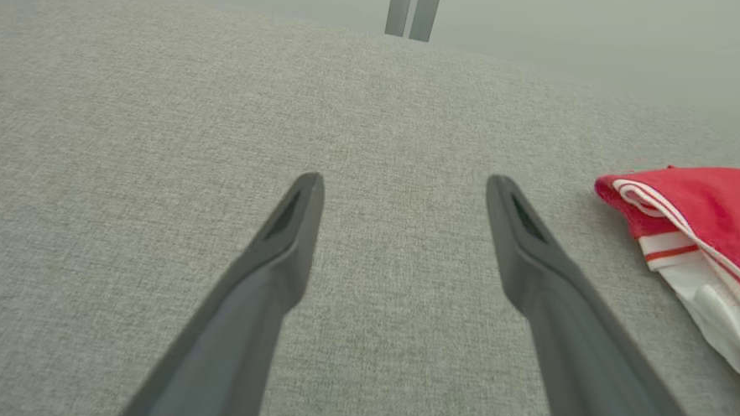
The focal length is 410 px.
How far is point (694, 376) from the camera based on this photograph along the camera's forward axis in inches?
7.11

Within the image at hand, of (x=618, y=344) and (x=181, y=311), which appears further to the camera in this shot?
(x=181, y=311)

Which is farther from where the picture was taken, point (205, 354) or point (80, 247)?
point (80, 247)

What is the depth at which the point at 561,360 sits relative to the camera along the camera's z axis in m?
0.07

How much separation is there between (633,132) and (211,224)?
321 mm

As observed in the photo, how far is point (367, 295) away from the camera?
0.18 m

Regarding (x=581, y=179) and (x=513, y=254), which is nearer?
(x=513, y=254)

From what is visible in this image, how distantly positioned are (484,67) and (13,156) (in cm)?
35.2

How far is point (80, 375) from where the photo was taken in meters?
0.15

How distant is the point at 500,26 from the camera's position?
2.159ft

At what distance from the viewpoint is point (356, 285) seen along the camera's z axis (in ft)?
0.62

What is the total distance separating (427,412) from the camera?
0.16 metres

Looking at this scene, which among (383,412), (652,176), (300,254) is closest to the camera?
(300,254)

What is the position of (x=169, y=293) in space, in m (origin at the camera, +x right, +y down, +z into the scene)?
(-0.082, 0.035, 0.174)

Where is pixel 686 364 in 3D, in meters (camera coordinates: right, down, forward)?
(0.146, 0.072, 0.183)

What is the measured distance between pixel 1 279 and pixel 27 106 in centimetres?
12.2

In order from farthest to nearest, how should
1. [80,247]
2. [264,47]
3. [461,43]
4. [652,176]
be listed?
[461,43] → [264,47] → [652,176] → [80,247]

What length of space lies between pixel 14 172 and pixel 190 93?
0.10 meters

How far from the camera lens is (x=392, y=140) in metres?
0.26

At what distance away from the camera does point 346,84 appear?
29.8cm

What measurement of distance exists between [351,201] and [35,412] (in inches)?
5.75

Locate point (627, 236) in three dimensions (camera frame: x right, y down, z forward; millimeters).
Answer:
(149, 17, 229)

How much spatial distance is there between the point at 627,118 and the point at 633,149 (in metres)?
0.05
